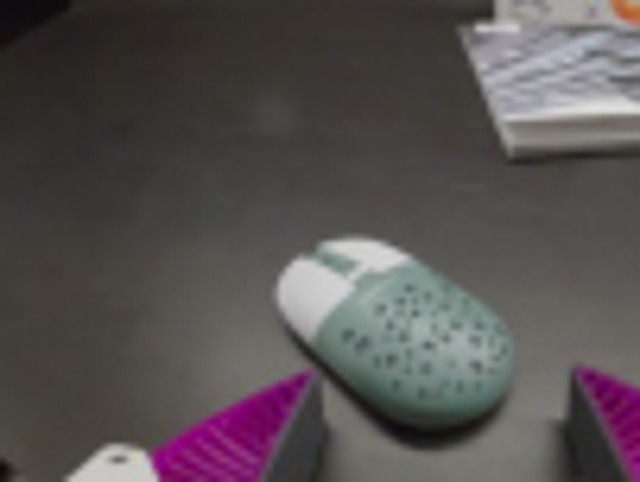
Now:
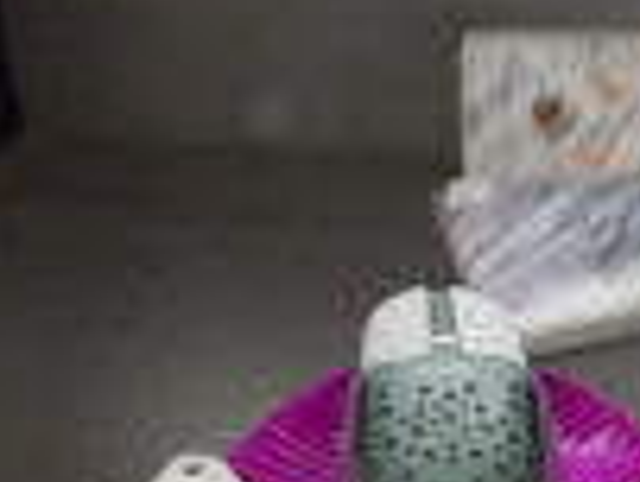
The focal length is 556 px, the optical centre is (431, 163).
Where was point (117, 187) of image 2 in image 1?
[149, 35]
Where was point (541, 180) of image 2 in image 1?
[575, 24]
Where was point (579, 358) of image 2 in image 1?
[594, 161]
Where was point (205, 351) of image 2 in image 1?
[198, 144]
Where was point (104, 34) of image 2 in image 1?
out of view
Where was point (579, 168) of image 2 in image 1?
[615, 19]
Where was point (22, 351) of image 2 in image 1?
[21, 156]
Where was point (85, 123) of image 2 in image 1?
out of view
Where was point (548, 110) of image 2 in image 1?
out of view
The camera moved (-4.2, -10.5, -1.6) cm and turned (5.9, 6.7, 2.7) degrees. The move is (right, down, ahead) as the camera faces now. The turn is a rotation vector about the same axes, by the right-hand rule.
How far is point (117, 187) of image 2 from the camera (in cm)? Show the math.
Match in image 1: (149, 35)
Lens distortion: too large to triangulate
Depth by eye ≈ 58.1 cm
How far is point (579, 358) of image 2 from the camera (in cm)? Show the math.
Match in image 1: (594, 161)
Lens distortion: too large to triangulate
Depth by eye ≈ 36.6 cm
